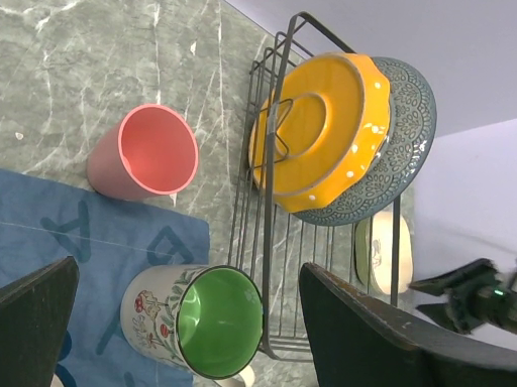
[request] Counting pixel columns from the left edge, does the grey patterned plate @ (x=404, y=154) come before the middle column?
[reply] No
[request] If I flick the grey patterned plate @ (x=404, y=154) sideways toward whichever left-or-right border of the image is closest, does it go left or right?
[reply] Right
